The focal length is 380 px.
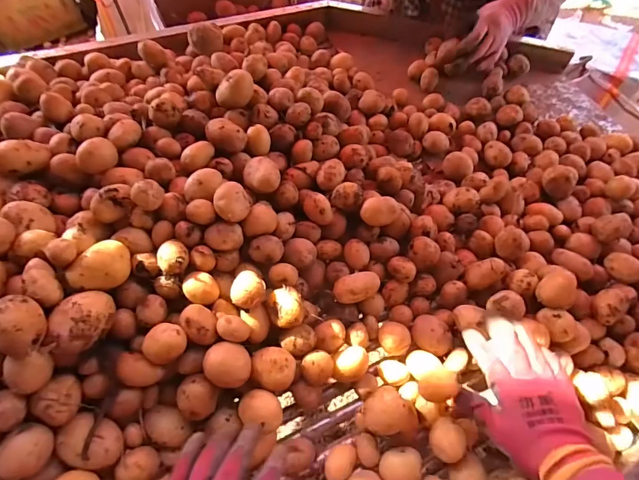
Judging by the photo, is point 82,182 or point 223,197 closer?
point 223,197

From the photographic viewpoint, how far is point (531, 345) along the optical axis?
42.6 centimetres

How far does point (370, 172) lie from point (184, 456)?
0.446 metres

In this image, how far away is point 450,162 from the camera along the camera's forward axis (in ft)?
2.117

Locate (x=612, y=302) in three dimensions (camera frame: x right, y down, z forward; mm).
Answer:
(391, 83, 500)

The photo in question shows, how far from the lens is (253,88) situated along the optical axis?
581 millimetres

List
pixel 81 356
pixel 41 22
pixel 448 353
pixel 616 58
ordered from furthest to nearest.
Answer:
pixel 41 22, pixel 616 58, pixel 448 353, pixel 81 356

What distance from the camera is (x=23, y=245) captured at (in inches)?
15.58

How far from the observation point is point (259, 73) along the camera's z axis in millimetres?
648

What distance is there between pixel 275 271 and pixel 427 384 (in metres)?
0.215

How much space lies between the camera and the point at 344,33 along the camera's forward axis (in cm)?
86.9

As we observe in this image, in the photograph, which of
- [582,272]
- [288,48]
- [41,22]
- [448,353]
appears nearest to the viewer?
[448,353]

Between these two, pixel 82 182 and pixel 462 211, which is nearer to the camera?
pixel 82 182

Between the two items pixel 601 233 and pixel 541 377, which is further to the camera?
pixel 601 233

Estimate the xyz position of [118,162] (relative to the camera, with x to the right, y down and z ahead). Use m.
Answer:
(-0.267, -0.103, 0.499)

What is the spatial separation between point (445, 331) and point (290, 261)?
0.722 ft

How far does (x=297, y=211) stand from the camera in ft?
1.831

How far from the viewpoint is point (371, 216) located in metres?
0.517

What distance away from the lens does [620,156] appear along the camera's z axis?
2.260 ft

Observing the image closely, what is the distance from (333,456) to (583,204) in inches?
22.05

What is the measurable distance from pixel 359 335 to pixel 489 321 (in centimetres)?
15.8

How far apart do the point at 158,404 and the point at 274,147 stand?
37.8 centimetres

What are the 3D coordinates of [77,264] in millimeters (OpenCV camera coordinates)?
(-254, 26, 394)
